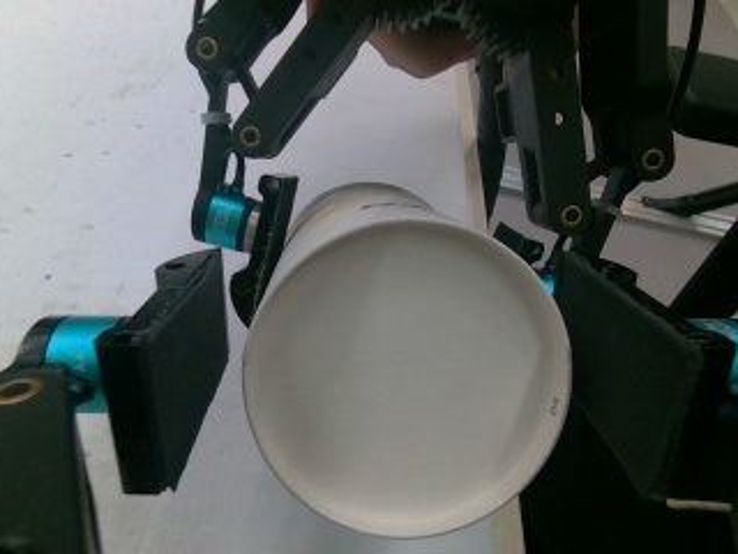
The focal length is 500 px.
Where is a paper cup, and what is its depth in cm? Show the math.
Location: (407, 361)
Opposite edges: (264, 302), (552, 447)
Size in the image = √((552 - 264)² + (447 - 302)²) = 322 px
Actual size ≈ 5.0 cm
Distance = focal length × actual size / size in the image = 500 × 5.0 / 322 = 7.8 cm
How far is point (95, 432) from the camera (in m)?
0.188
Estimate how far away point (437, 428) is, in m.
0.078
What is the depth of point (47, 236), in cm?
23.8
